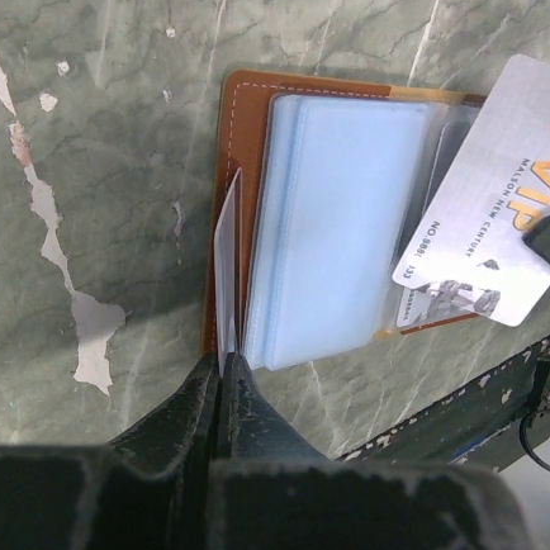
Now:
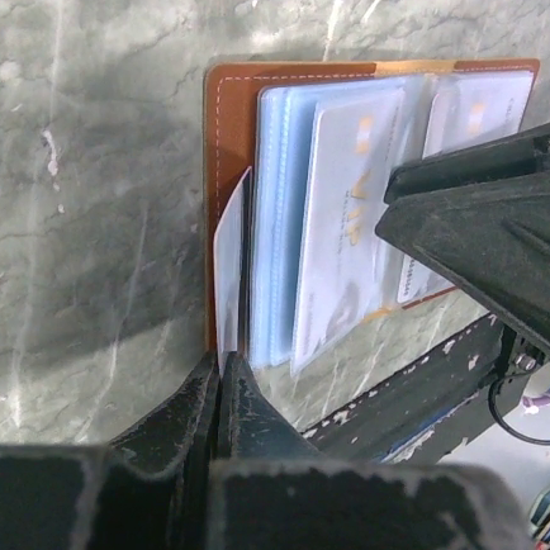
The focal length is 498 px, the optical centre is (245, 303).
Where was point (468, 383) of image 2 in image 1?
[501, 415]
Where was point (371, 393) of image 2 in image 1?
[411, 420]
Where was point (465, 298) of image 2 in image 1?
[501, 337]
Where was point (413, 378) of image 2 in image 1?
[450, 408]
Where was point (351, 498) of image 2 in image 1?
on the gripper
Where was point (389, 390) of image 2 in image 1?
[427, 419]
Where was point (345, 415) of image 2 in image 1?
[387, 439]
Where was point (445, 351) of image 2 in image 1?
[481, 385]
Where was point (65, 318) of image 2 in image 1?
[171, 348]
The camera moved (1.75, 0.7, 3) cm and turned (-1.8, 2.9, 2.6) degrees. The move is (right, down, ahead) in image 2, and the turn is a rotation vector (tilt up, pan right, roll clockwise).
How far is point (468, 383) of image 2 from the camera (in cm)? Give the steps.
In image 1: (501, 415)
Lens distortion: small
Corrected for the turn = (501, 415) rotated by (1.8, -2.9, -2.6) degrees = (473, 385)
Parallax in x = 473 − 468 = 5 px, too small to triangulate
Estimated depth ≈ 32.0 cm
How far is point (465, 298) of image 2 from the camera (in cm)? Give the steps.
In image 1: (501, 337)
Lens distortion: small
Corrected for the turn = (501, 337) rotated by (1.8, -2.9, -2.6) degrees = (471, 310)
Parallax in y = 310 − 298 = 12 px
Pixels from centre = 310 − 303 = 7 px
Depth = (focal length × move down − pixels from centre × move ahead) ÷ parallax = (498 × 0.7 − 7 × 3) ÷ 12 = (348.6 − 21) ÷ 12 = 327.6 ÷ 12 = 27.3 cm
